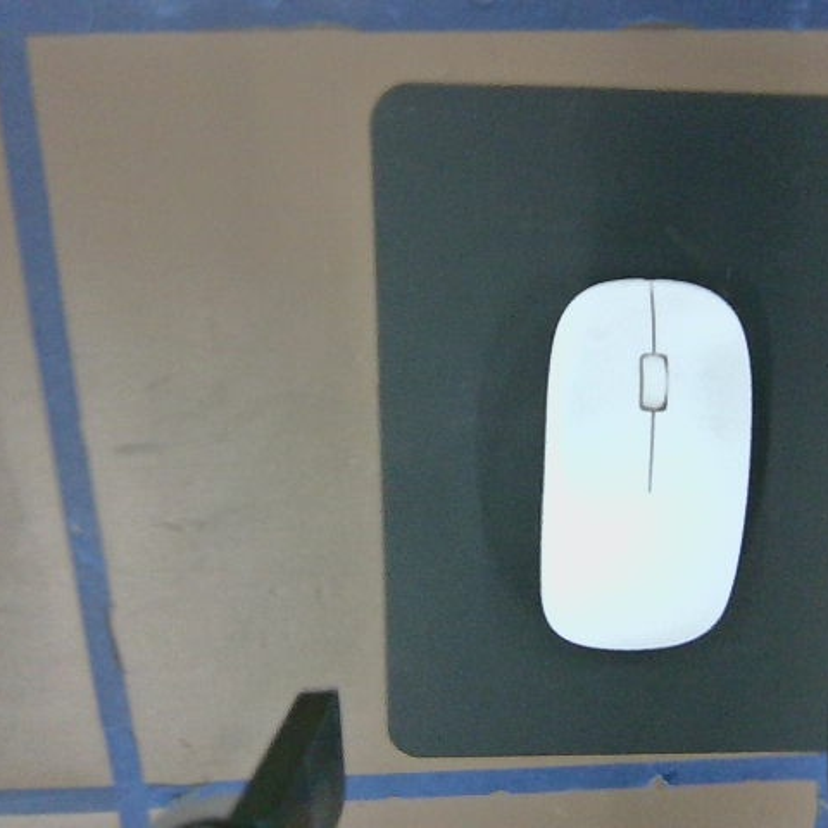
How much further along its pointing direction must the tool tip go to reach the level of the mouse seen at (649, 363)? The mouse seen at (649, 363): 64 millimeters.
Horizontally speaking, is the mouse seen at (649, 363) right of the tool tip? Yes.
